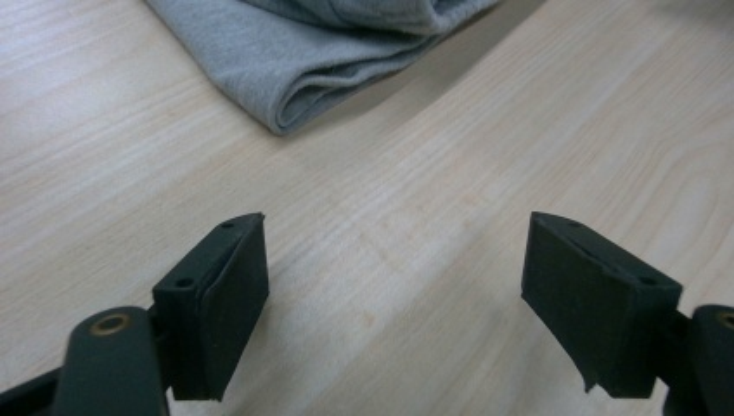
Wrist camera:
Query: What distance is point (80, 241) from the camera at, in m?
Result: Around 0.114 meters.
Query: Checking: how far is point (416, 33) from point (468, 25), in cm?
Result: My estimate is 4.3 centimeters.
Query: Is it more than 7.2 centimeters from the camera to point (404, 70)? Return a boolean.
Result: True
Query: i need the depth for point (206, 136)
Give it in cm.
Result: Looks like 13.8 centimeters.
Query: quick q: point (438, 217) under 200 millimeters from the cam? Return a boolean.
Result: True
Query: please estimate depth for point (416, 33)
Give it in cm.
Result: Looks like 16.0 centimeters.
